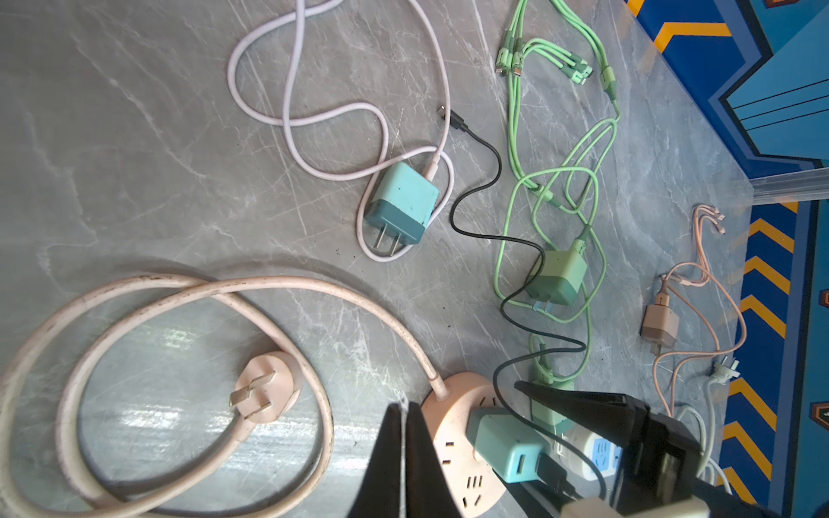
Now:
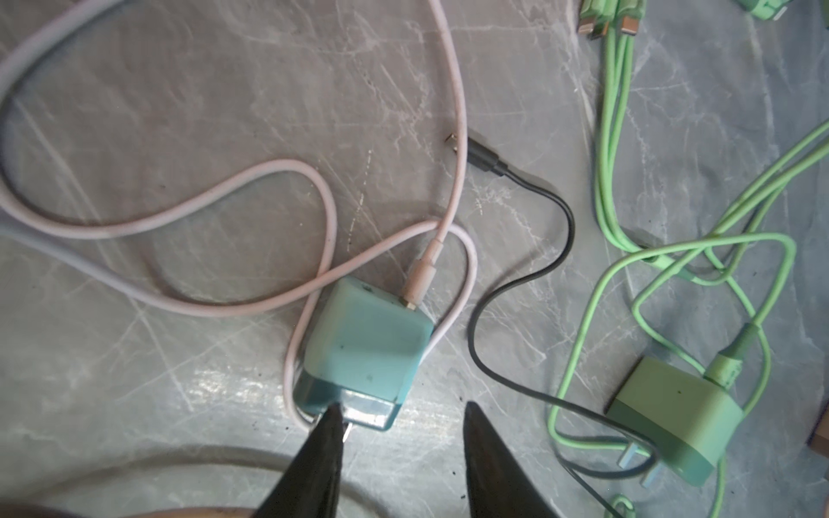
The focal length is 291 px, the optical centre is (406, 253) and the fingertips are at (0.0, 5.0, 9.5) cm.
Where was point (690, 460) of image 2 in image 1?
[564, 285]
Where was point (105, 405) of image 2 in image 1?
[261, 221]
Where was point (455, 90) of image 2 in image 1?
[445, 84]
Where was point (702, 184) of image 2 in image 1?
[560, 159]
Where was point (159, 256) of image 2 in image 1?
[299, 141]
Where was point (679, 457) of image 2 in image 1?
[558, 285]
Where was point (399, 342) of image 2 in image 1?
[424, 194]
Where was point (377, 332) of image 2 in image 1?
[414, 185]
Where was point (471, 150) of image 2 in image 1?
[451, 114]
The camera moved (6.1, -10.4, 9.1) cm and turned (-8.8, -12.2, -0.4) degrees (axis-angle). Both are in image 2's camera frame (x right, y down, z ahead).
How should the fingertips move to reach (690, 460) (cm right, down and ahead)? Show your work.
In image 1: (564, 285)
Lens distortion: small
With the camera's turn undone = (564, 285) rotated by (8.8, 12.2, 0.4) degrees = (655, 243)
Disparity in y = 243 − 460 = -217 px
Pixels from centre = 243 − 253 = -10 px
Depth = (focal length × move down − pixels from centre × move ahead) ÷ disparity = (291 × (-10.4) − (-10) × 9.1) ÷ (-217) = (-3026.4 − (-91)) ÷ (-217) = -2935.4 ÷ (-217) = 13.5 cm
Right of the camera ≈ 13.2 cm
Down from the camera ≈ 9.0 cm
Offset = (right, down, depth) − fingertips = (13.2, 9.0, 13.5) − (0.0, 5.0, 9.5) = (13.2, 4.0, 4.0) cm
Between the fingers? no
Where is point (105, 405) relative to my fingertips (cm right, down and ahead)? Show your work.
In image 1: (261, 221)
Lens distortion: small
With the camera's turn undone = (261, 221) rotated by (8.8, 12.2, 0.4) degrees = (329, 178)
Disparity in y = 178 − 405 = -227 px
Pixels from centre = 178 − 253 = -75 px
Depth = (focal length × move down − pixels from centre × move ahead) ÷ disparity = (291 × (-10.4) − (-75) × 9.1) ÷ (-227) = (-3026.4 − (-682.5)) ÷ (-227) = -2343.9 ÷ (-227) = 10.3 cm
Right of the camera ≈ -10.7 cm
Down from the camera ≈ 5.1 cm
Offset = (right, down, depth) − fingertips = (-10.7, 5.1, 10.3) − (0.0, 5.0, 9.5) = (-10.7, 0.1, 0.8) cm
Between the fingers? no
